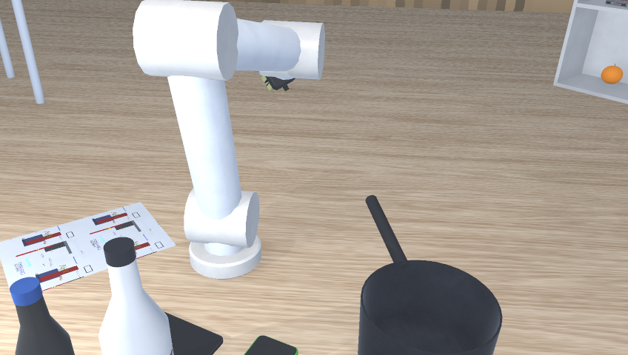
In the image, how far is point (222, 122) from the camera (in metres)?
0.786

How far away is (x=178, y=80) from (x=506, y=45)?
2.386m

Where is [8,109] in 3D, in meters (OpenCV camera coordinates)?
(-1.017, -0.226, 1.696)

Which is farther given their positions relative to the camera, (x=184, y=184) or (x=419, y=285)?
(x=184, y=184)

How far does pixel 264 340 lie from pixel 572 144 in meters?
1.194

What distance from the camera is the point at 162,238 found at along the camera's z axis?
1060mm

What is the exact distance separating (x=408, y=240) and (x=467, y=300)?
10.89 inches

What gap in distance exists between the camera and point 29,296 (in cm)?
56.7

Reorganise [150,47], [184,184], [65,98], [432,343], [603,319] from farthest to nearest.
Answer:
[65,98] > [184,184] > [603,319] > [432,343] > [150,47]

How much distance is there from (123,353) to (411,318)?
48.9 cm

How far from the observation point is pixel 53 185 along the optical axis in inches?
49.21

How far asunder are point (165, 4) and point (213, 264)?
1.526 feet

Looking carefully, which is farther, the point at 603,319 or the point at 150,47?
the point at 603,319

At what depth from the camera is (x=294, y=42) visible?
91.1 cm

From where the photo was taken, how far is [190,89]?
72.6 centimetres

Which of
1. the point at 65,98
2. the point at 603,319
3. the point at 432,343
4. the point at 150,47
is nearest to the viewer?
the point at 150,47

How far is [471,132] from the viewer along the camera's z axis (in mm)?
1612

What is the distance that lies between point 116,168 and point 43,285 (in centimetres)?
47.3

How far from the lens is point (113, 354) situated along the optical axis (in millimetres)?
551

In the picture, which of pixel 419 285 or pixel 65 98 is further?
pixel 65 98

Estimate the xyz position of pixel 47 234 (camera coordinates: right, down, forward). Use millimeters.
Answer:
(-558, 118, 1065)

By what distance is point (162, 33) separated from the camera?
668 mm

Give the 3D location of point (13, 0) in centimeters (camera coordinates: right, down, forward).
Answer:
(-94.0, -55.5, 159.6)
